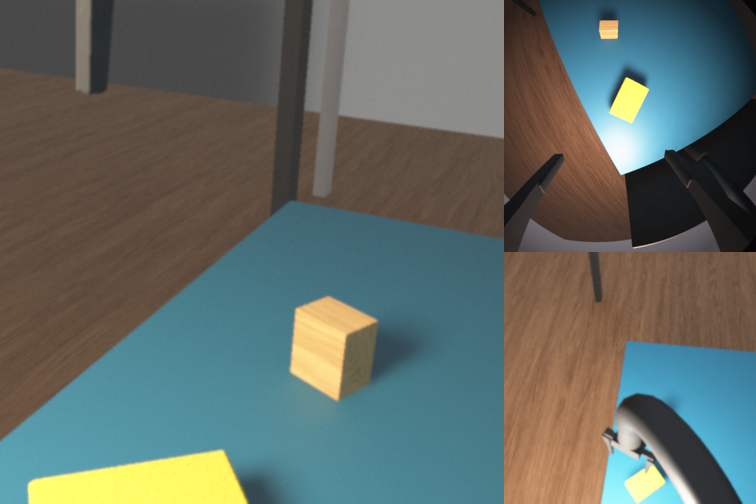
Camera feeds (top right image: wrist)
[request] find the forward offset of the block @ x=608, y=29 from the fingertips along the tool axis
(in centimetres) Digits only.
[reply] 17.2
